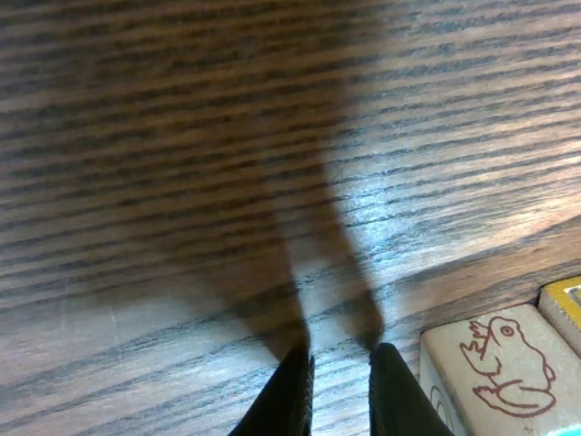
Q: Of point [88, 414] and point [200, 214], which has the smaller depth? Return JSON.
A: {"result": "point [200, 214]"}
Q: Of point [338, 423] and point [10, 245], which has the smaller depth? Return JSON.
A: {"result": "point [10, 245]"}
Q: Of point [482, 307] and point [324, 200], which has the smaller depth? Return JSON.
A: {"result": "point [324, 200]"}
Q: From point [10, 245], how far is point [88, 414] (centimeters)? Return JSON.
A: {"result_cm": 4.7}
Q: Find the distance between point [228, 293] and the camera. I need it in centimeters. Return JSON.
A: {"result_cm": 8.3}
